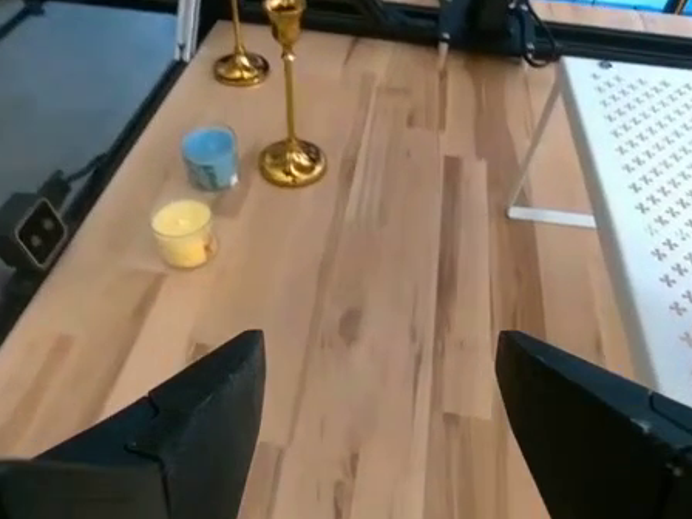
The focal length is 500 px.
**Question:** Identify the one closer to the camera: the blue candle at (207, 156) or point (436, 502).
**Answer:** Point (436, 502).

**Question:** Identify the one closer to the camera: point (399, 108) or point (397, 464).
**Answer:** Point (397, 464).

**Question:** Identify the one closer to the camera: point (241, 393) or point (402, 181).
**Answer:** Point (241, 393).

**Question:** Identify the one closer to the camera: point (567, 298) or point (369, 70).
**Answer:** Point (567, 298).

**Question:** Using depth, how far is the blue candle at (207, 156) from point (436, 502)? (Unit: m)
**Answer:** 0.338 m.

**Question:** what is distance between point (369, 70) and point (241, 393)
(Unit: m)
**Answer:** 0.600 m.

